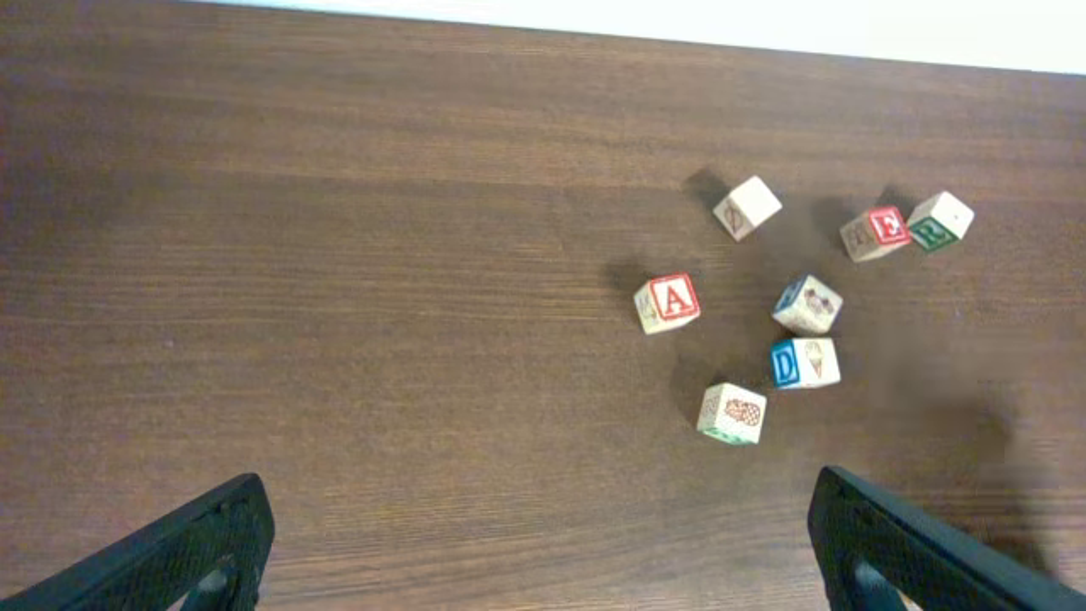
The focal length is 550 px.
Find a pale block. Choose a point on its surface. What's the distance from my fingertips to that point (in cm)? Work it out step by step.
Where the fingertips would meet: pixel (538, 502), depth ≈ 9.5 cm
Pale block: pixel (733, 406), depth ≈ 35.3 cm
Forward = object depth - fingertip depth = 35.3 - 9.5 = 25.8 cm
Right of the fingertips ≈ 12.3 cm
Down from the fingertips ≈ 3.0 cm
Total distance = sqrt(forward^2 + right^2 + down^2) = sqrt(25.8^2 + 12.3^2 + 3.0^2) = 28.7 cm
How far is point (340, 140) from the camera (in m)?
0.400
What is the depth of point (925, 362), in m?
0.424
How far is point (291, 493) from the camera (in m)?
0.323
